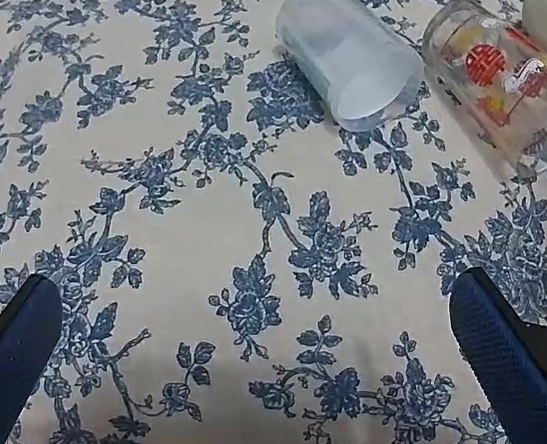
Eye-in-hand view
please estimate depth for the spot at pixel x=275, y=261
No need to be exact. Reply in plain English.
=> Depth: 24 cm.
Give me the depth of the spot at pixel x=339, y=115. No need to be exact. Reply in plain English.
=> 28 cm.
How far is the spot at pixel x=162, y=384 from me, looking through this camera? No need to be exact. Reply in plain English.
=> Depth: 21 cm.
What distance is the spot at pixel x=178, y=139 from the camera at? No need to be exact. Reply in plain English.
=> Close to 28 cm.
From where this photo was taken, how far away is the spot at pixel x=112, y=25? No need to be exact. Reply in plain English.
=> 34 cm or so.
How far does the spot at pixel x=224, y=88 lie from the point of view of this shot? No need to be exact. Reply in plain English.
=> About 31 cm.
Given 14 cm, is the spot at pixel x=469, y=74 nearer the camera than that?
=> nope
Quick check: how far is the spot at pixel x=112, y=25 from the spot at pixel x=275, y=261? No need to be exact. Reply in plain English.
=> It's about 23 cm.
